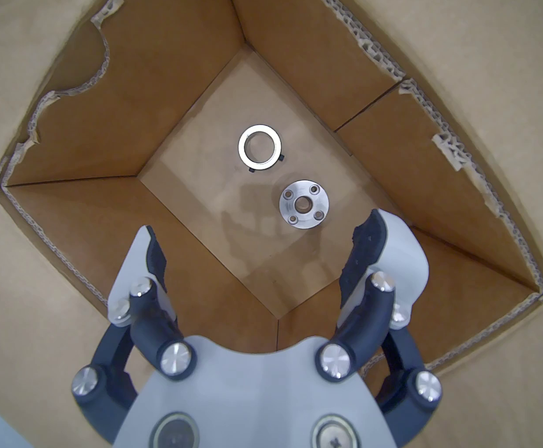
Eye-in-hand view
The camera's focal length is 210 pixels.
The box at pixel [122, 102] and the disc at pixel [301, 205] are 7.9 inches apart.
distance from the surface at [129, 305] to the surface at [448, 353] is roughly 7.2 inches
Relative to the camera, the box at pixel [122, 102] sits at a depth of 6.4 inches.
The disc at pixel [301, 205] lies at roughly 9.9 inches from the camera.
